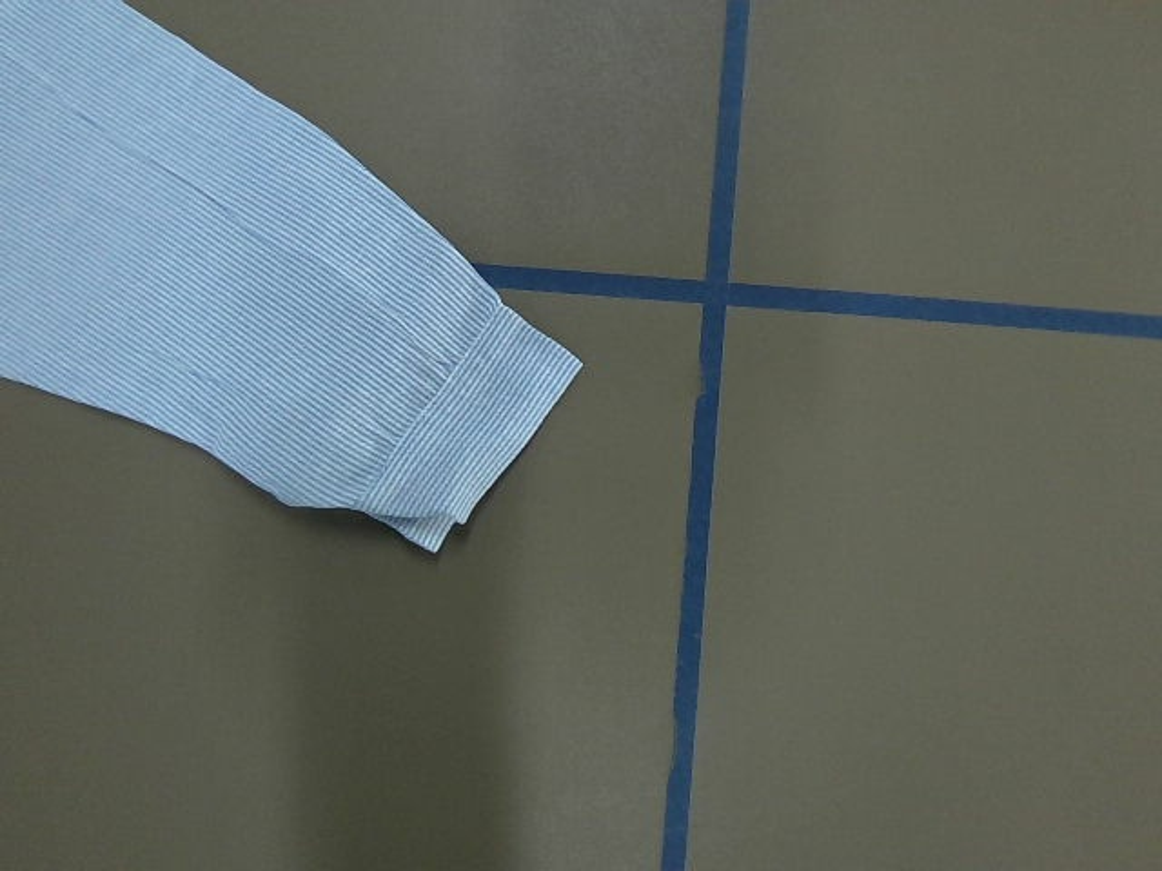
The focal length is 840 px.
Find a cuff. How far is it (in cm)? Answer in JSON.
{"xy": [485, 412], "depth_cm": 35.6}
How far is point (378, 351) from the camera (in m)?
0.354
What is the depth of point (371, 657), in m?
0.356
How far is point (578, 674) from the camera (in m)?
0.355
